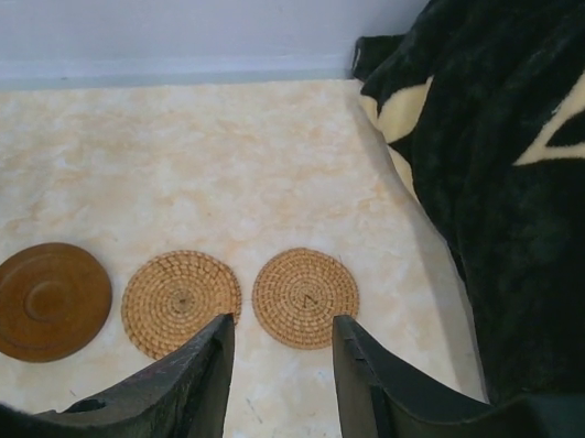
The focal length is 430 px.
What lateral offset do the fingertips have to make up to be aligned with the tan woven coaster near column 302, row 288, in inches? 0.5 inches to the right.
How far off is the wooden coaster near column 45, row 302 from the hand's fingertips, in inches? 12.4 inches.
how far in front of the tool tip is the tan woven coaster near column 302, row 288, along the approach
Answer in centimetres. 16.5 centimetres.
